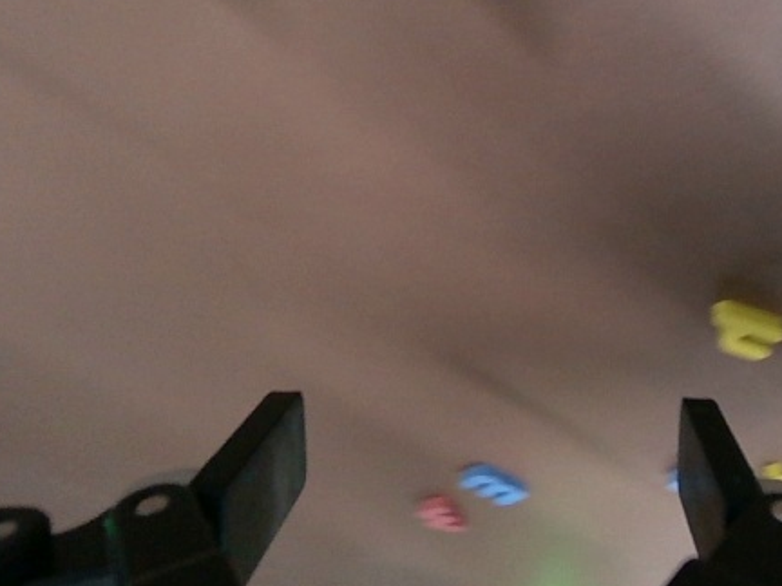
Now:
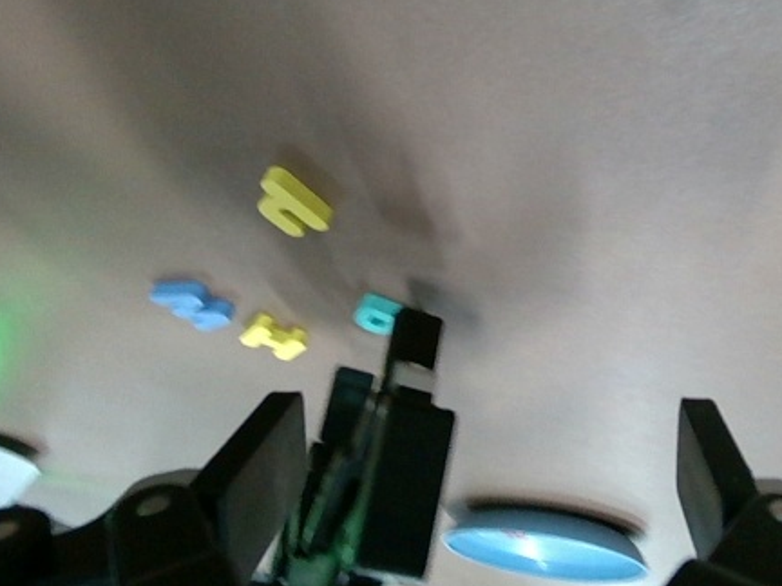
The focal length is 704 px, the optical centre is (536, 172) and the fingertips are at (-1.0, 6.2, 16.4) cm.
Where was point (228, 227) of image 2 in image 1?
[711, 374]
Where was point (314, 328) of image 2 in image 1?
out of view
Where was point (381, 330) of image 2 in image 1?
out of view
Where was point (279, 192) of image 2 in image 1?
[732, 322]
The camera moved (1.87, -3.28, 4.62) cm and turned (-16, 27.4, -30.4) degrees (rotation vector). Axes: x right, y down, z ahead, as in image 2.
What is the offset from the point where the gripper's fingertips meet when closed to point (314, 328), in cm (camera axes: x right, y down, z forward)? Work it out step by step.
Same point in image 1: out of view, so can't triangulate
Depth ≈ 38.7 cm
Right of the camera = (x - centre x) · depth / focal length = (314 - 536) · 38.7 / 704 = -12.2 cm
Down from the camera = (y - centre y) · depth / focal length = (328 - 172) · 38.7 / 704 = 8.6 cm
From the fingertips = (right, down, depth) - fingertips = (-12.2, 8.6, 38.7) - (-1.0, 6.2, 16.4) = (-11.2, 2.4, 22.3) cm
Would closing now pinch that exact spot? no
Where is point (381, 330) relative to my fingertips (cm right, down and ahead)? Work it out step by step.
Same point in image 1: out of view, so can't triangulate
Depth ≈ 35.7 cm
Right of the camera = (x - centre x) · depth / focal length = (381 - 536) · 35.7 / 704 = -7.9 cm
Down from the camera = (y - centre y) · depth / focal length = (330 - 172) · 35.7 / 704 = 8.0 cm
From the fingertips = (right, down, depth) - fingertips = (-7.9, 8.0, 35.7) - (-1.0, 6.2, 16.4) = (-6.9, 1.8, 19.3) cm
Would closing now pinch that exact spot? no
